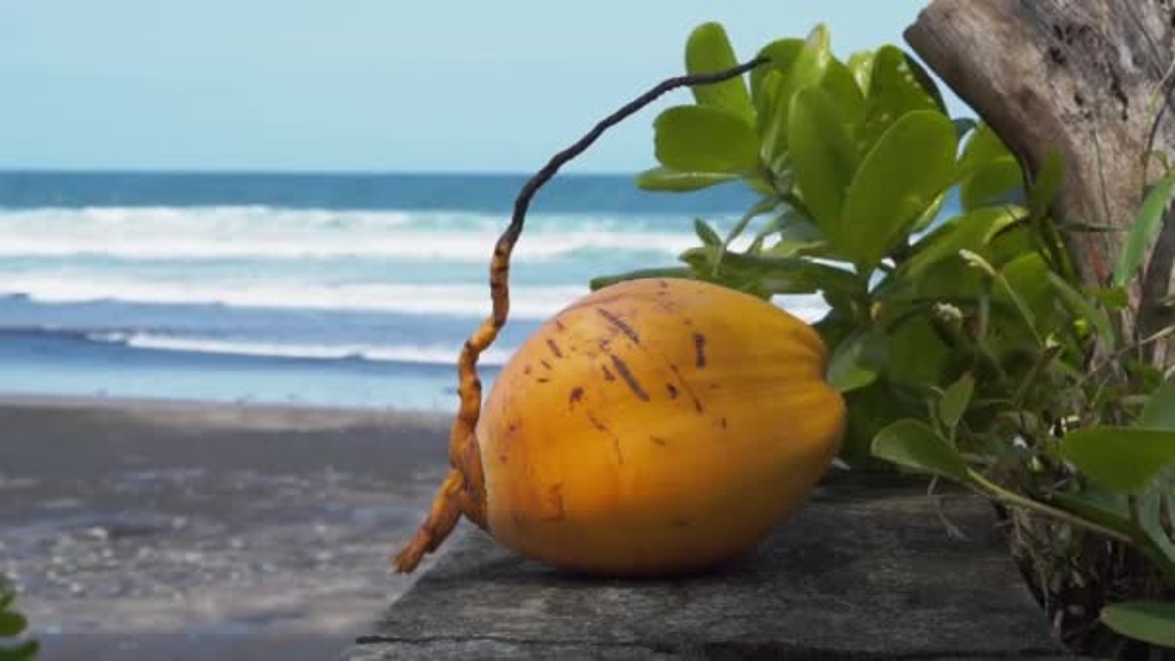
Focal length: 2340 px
Along the viewing direction, how far away is the coconut stem at [484, 337] in metres? Leave out the unit.
Answer:
1.40
Range to the yellow coconut at [648, 430] in metres? Leave out the unit.
Answer:
1.38
Where along the depth axis is the spot at [1172, 294], counting from the camera in metres? Leave out the unit.
Answer:
1.46
The spot at [1143, 6] is how far from the camera in metres? Leave out the unit.
Answer:
1.55
Guess how far the spot at [772, 449] is from the lens. In metres, please. Leave out the unit.
Answer:
1.40
Compute the depth of the spot at [973, 43] in camera coordinates. In metres, please. Leave out the unit.
Answer:
1.60
Find the distance between the coconut stem at [484, 337] and the yellow coconut at [648, 430]. In metres, please. Leave out the unit.
Answer:
0.11
